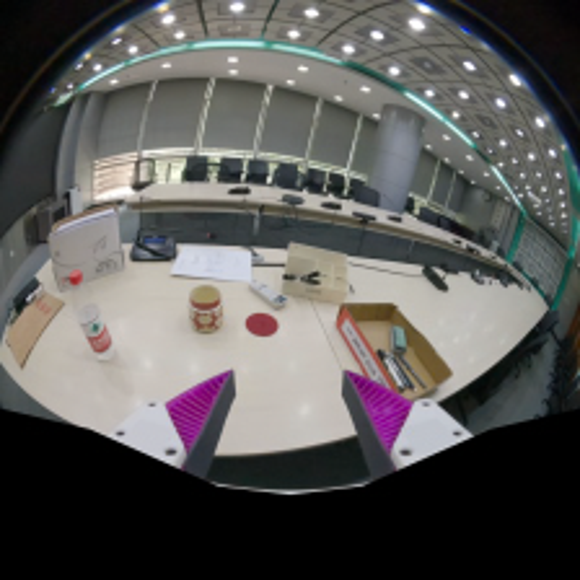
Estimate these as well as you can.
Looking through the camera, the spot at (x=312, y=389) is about 467 mm away.
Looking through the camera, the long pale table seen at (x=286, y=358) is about 531 mm away.
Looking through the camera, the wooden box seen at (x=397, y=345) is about 591 mm away.
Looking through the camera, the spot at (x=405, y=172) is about 3599 mm away.
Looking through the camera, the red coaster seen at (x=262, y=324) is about 610 mm away.
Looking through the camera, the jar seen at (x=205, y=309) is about 503 mm away.
